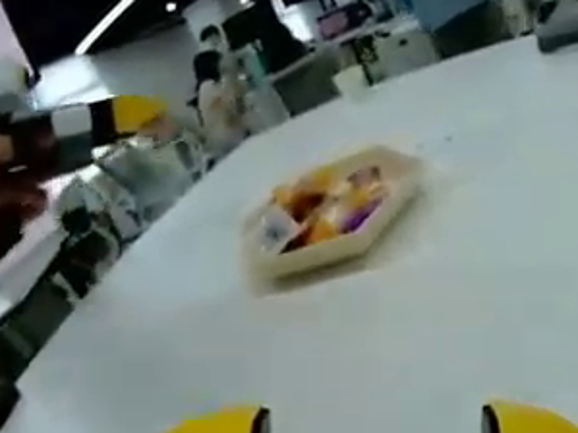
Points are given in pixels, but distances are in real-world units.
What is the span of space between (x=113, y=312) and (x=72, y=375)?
138 mm

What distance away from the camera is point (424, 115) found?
0.619 m

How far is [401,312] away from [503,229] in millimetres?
104

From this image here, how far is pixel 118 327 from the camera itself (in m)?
0.526

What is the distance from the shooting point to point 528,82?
1.718 feet

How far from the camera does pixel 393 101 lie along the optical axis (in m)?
0.807

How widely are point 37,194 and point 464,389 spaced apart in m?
0.340

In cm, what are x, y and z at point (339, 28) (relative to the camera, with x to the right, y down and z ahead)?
(32.7, -141.9, 283.6)

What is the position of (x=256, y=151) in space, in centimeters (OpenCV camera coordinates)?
(-8.8, -16.6, 105.2)

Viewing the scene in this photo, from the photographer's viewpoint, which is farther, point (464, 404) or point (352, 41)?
point (352, 41)

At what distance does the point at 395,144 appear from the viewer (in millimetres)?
569

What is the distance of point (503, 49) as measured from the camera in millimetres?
787

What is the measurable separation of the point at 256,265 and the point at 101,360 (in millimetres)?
267

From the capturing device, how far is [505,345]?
19.4 cm

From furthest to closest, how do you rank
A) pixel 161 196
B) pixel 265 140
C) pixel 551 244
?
pixel 161 196
pixel 265 140
pixel 551 244

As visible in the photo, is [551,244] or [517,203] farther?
[517,203]

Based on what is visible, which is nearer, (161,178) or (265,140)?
(265,140)

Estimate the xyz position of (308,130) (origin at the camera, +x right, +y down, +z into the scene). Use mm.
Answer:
(42, -202, 950)

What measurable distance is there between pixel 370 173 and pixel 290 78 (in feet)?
5.924

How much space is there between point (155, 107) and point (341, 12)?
9.530ft

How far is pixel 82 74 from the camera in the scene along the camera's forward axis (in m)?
4.546

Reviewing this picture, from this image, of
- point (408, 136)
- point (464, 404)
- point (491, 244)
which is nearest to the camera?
point (464, 404)

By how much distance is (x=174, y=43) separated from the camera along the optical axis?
5.300 metres
